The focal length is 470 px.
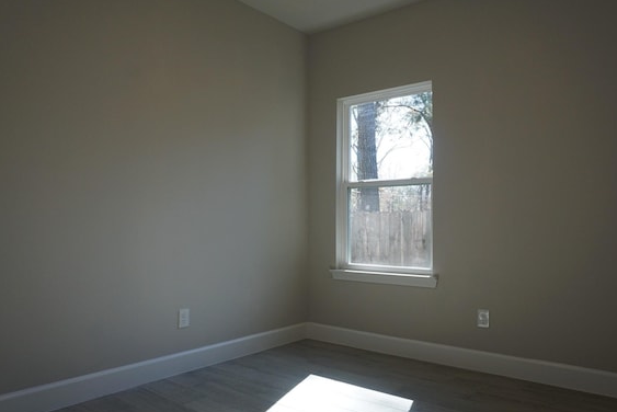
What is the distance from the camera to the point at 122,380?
2957 mm

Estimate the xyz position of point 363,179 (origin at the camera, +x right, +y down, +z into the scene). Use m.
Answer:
(0.49, -0.24, 4.24)

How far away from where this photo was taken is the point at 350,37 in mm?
4282

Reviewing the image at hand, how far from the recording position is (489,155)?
3.46 metres

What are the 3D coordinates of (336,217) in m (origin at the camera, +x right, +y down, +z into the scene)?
(0.26, 0.11, 4.30)

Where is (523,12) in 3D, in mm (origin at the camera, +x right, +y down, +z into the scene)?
(1520, -1368, 3337)

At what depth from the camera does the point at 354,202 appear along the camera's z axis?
4.28 metres

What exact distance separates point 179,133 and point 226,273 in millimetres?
1130

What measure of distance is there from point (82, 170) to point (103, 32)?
0.88m

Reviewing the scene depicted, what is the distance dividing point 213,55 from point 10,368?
247cm

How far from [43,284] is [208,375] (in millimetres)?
1253

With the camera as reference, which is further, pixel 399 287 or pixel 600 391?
pixel 399 287

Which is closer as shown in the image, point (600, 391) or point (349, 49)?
point (600, 391)

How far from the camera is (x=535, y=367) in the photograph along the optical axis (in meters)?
3.17

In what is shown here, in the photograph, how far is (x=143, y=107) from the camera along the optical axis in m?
3.15

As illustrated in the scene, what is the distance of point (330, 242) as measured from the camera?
14.2ft

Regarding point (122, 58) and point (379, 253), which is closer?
point (122, 58)

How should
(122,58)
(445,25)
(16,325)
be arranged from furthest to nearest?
1. (445,25)
2. (122,58)
3. (16,325)

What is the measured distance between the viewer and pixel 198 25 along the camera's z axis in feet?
11.6

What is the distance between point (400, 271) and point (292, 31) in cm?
241

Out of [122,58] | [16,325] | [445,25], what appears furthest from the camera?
[445,25]

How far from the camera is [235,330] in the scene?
3.74m

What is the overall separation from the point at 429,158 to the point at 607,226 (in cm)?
136
